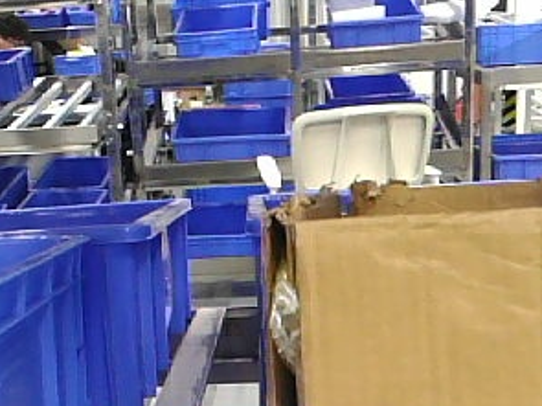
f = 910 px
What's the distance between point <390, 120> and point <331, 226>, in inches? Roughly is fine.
approx 81 in

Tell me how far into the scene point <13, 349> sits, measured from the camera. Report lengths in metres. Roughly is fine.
It's 0.50 m away.

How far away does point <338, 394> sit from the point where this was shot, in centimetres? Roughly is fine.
Approximately 42 cm.

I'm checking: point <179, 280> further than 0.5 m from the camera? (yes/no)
Yes.

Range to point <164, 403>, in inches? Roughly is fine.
I'd say 29 in.

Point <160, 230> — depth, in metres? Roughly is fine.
It's roughly 0.79 m from the lens.

